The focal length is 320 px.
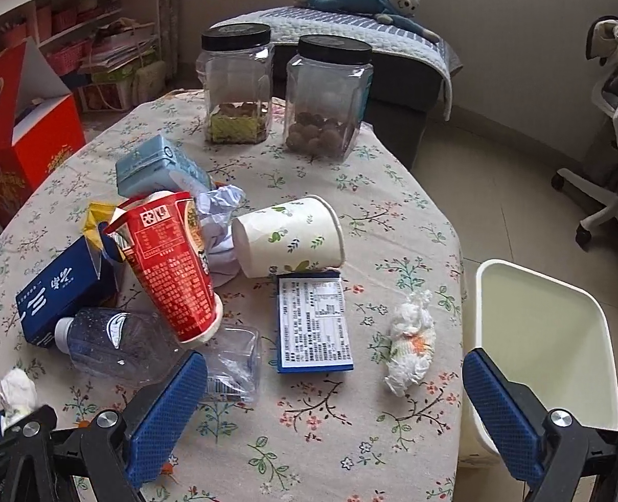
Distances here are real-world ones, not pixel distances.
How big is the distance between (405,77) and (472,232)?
1.392ft

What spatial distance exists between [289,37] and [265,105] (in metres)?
0.296

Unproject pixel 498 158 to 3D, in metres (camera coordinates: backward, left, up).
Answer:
(-1.014, -0.714, 0.365)

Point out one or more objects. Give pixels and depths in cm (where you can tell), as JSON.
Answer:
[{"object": "paper cup", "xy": [291, 236], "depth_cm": 25.0}, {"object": "cream bin", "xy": [541, 341], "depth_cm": 35.3}, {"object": "red box", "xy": [15, 137]}, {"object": "blue card", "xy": [314, 323], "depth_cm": 24.0}]

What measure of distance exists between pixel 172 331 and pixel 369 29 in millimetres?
683

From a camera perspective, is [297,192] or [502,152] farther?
[502,152]

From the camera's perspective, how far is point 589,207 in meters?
0.906

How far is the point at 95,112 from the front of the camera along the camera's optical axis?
1.095m

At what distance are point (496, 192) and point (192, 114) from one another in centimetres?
87.6

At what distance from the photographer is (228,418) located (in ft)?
0.665

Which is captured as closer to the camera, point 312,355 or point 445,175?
point 312,355

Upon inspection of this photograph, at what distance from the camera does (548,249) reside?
0.725 m

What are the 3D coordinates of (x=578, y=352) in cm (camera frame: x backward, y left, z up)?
(-29.7, -36.6, -13.6)

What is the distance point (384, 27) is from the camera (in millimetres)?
602

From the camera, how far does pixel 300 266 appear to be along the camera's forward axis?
257 mm

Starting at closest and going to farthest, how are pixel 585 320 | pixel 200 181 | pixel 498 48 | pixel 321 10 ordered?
1. pixel 200 181
2. pixel 585 320
3. pixel 321 10
4. pixel 498 48

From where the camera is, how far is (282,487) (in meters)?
0.172

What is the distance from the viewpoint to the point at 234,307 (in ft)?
0.868
